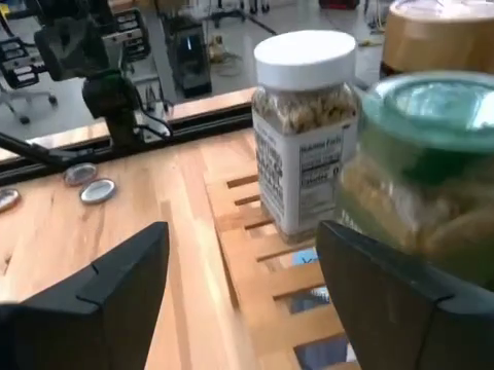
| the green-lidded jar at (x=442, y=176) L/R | right |
